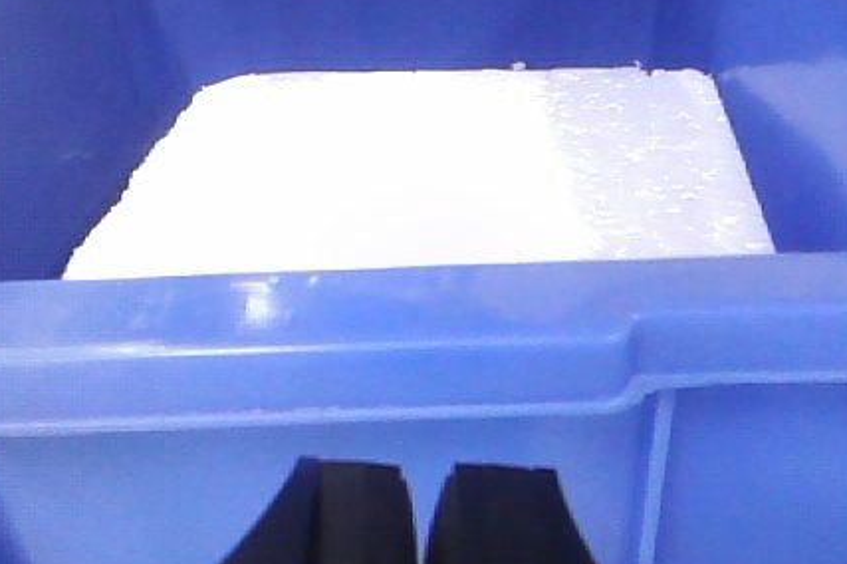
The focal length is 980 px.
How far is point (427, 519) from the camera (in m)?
0.187
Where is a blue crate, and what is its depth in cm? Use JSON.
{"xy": [800, 439], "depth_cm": 18.0}
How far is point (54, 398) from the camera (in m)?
0.143
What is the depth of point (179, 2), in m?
0.577
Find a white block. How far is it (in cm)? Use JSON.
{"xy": [641, 199], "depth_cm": 36.1}
